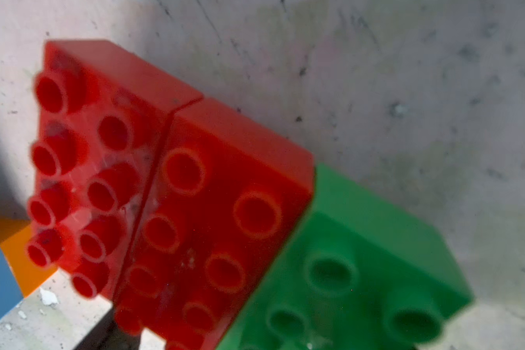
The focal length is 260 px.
Operator: what correction lines the end effector up with the green brick @ (x=361, y=289)? horizontal and vertical
Options: 0.024 meters to the left, then 0.043 meters up | 0.024 meters to the left, then 0.043 meters down | 0.024 meters to the right, then 0.043 meters down | 0.024 meters to the right, then 0.043 meters up
Robot: 0.024 meters to the right, then 0.043 meters up
Operator: what depth is the green brick @ (x=361, y=289) at
Options: 0.027 meters | 0.050 meters
Robot: 0.050 meters
